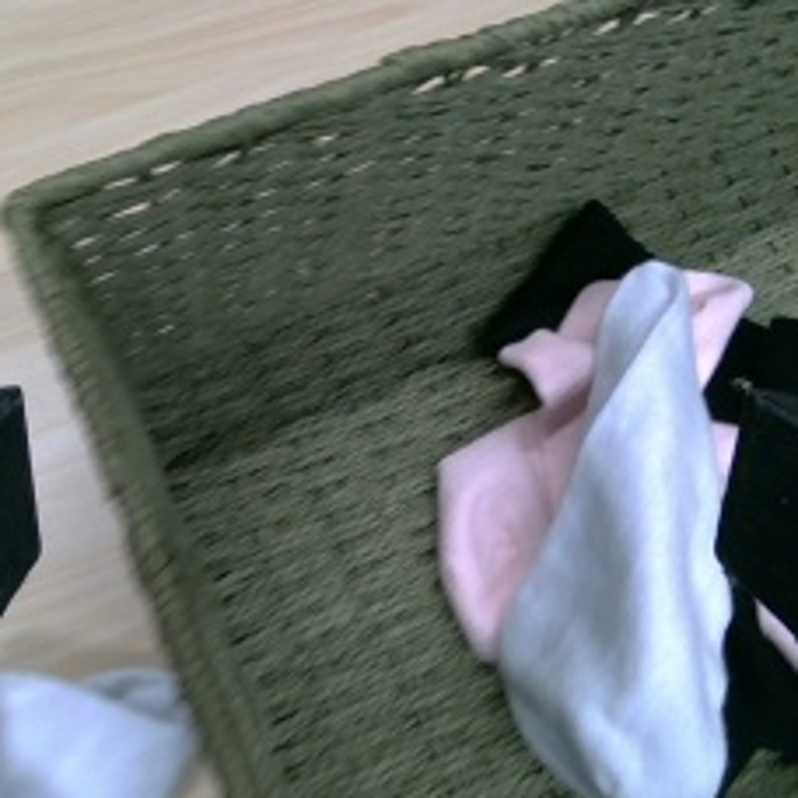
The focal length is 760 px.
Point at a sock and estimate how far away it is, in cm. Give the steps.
Position in the image: (589, 253)
Edge pixels: (482, 330), (620, 229)
Apparent size = √((620 − 482)² + (330 − 229)²) = 171 px
Actual size ≈ 6.4 cm
Distance from the camera = focal length × actual size ÷ apparent size = 760 × 6.4 ÷ 171 = 28.4 cm
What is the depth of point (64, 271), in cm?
17.5
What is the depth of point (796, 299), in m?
0.30
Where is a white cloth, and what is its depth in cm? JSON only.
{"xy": [64, 757], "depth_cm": 21.5}
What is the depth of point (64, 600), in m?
0.26
